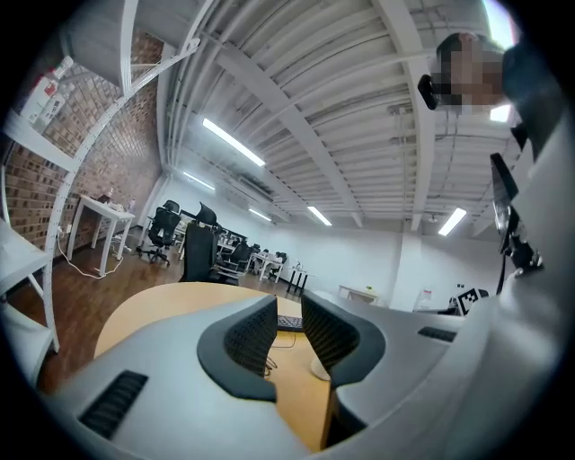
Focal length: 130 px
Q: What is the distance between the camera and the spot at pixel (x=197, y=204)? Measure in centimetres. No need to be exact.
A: It's 405cm away.
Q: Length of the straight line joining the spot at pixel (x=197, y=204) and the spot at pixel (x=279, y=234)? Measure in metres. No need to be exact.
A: Close to 3.25m.
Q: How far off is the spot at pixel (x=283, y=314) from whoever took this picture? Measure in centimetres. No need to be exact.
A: The spot at pixel (x=283, y=314) sits about 61cm away.
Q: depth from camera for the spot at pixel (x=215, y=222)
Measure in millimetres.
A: 1338mm from the camera.
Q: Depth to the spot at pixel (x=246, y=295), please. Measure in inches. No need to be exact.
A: Close to 28in.
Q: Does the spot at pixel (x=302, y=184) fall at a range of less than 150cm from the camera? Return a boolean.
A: False
